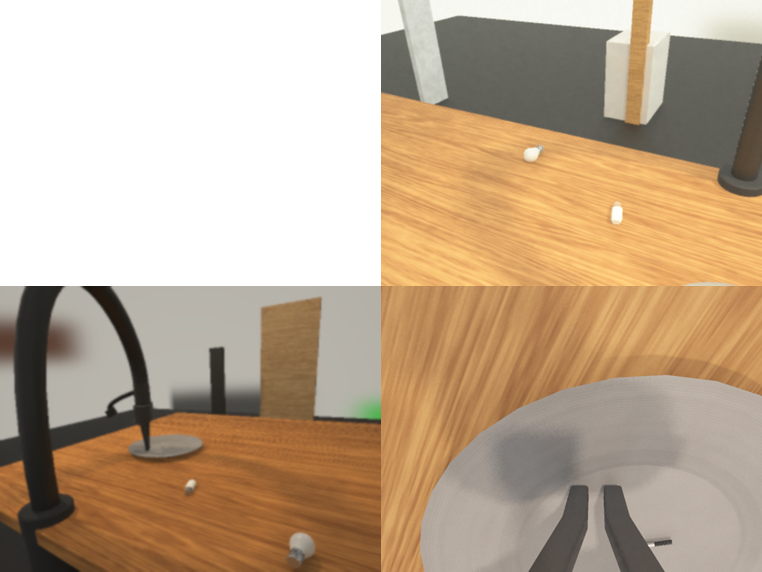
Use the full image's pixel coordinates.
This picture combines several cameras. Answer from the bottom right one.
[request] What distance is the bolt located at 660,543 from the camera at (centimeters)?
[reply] 15.4 cm
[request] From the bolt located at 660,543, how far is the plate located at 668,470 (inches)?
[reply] 1.9 in
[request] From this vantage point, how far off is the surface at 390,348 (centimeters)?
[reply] 11.9 cm
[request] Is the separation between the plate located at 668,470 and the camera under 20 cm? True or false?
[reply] True
